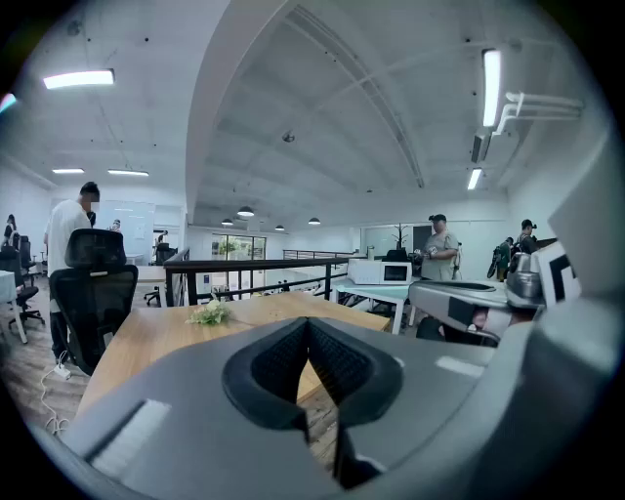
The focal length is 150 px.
Q1. What's the distance from my viewpoint to point <258, 149>?
A1. Estimated at 324 centimeters.

Q2. If I'm looking through this camera, how far away is point <366, 148>?
A2. Approximately 316 centimeters.

Q3. Tell me which of point <387, 278> and point <197, 342> sits nearer to the lens.
A3. Looks like point <197, 342>.

Q4. Can you tell me which is farther away, point <404, 239> or point <373, 143>?
A4. point <404, 239>

Q5. Please give distance of point <197, 342> from point <222, 137>.
A5. Estimated: 400 centimeters.

Q6. I'd like to know the distance between point <387, 278> and point <373, 143>.
A6. 324 centimeters or so.

Q7. What's the z-distance of point <222, 137> from the camera?
A7. Around 260 centimeters.

Q8. If you stretched a string from point <404, 239> straight to point <258, 149>, how long would it be?
A8. The distance is about 616 centimeters.

